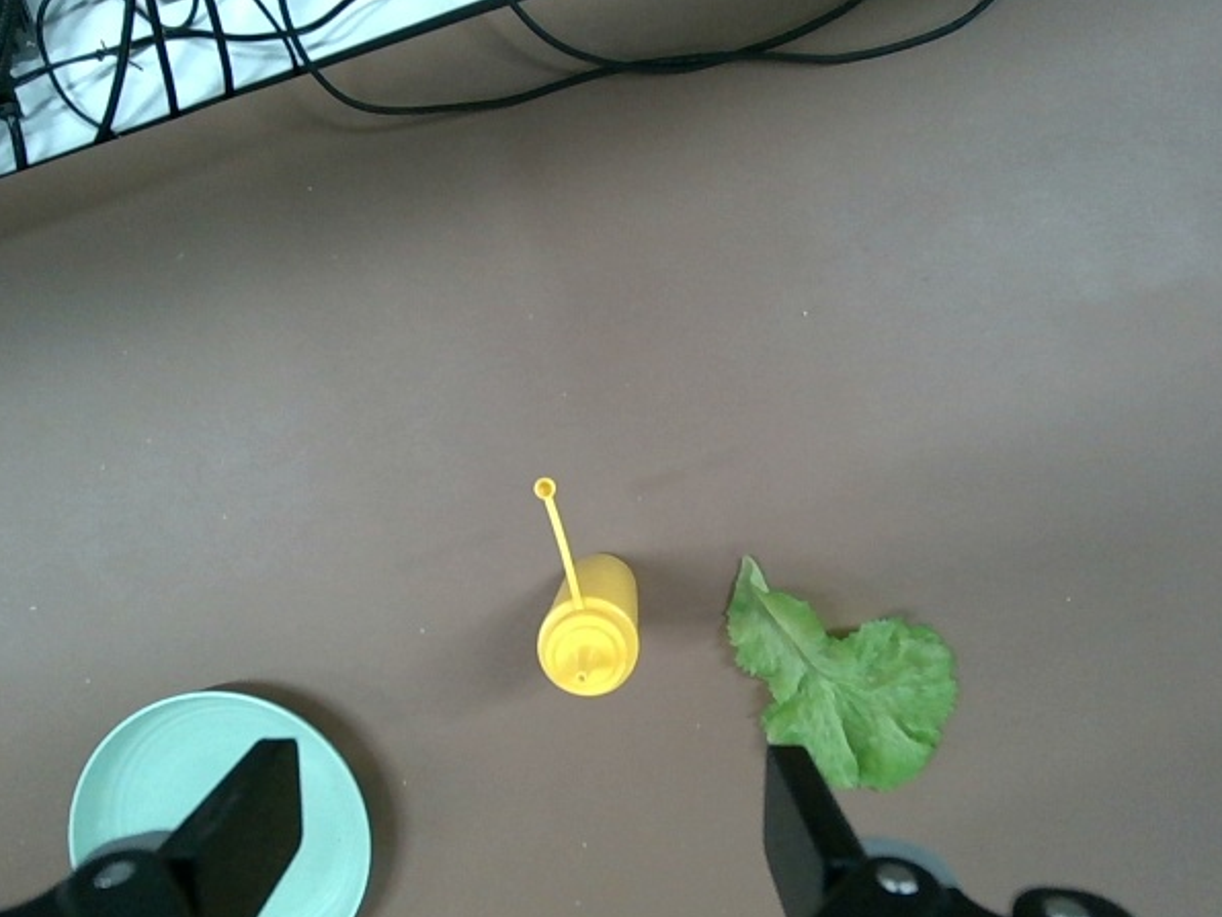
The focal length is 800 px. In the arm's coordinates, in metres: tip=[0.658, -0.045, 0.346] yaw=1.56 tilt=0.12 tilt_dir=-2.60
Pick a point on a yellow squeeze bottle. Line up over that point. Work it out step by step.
Yellow squeeze bottle: pixel (589, 645)
Going straight down, the gripper lands at: (597, 587)
Gap right in the picture ≈ -0.002 m
Gap up in the picture ≈ -0.019 m
Picture right, in the arm's axes = (cos(yaw), sin(yaw)) = (cos(1.56), sin(1.56)) = (0.011, 1.000)
Picture up, in the arm's axes = (-sin(yaw), cos(yaw)) = (-1.000, 0.011)
Move = gap right × picture right + gap up × picture up = -0.002 × (0.011, 1.000) + (-0.019) × (-1.000, 0.011) = (0.019, -0.002) m
New position = tip + move = (0.658, -0.045) + (0.019, -0.002) = (0.677, -0.047) m
Distance to move = √(0.019² + (-0.002)²) = 0.019 m
Lined up already (within 0.02 m)? 0.019 < 0.02, so yes
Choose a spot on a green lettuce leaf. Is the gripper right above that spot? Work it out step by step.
Green lettuce leaf: pixel (866, 696)
Going straight down, the gripper lands at: (597, 587)
Gap right in the picture ≈ 0.161 m
Gap up in the picture ≈ -0.085 m
Picture right, in the arm's axes = (cos(yaw), sin(yaw)) = (cos(1.56), sin(1.56)) = (0.011, 1.000)
Picture up, in the arm's axes = (-sin(yaw), cos(yaw)) = (-1.000, 0.011)
Move = gap right × picture right + gap up × picture up = 0.161 × (0.011, 1.000) + (-0.085) × (-1.000, 0.011) = (0.087, 0.160) m
New position = tip + move = (0.658, -0.045) + (0.087, 0.160) = (0.745, 0.115) m
Distance to move = √(0.087² + 0.160²) = 0.182 m
Lined up (within 0.02 m)? 0.182 ≥ 0.02, so no
